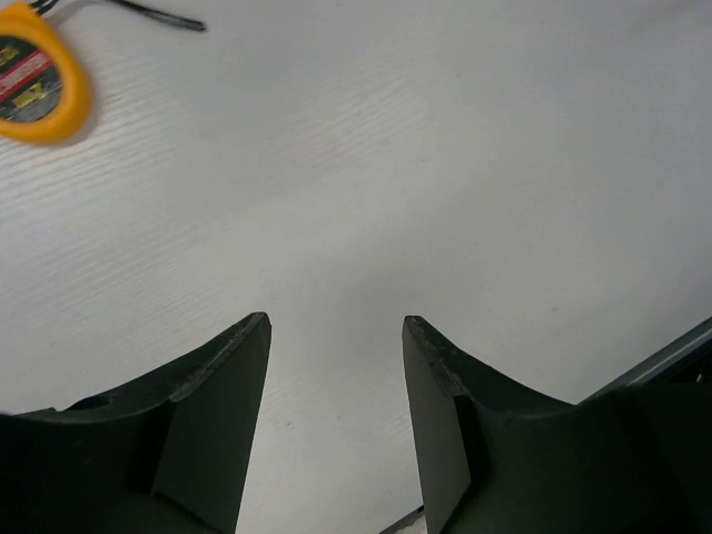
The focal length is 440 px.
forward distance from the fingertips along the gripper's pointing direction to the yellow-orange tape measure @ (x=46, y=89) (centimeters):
12.2
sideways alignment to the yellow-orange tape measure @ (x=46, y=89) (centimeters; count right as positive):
-14.5
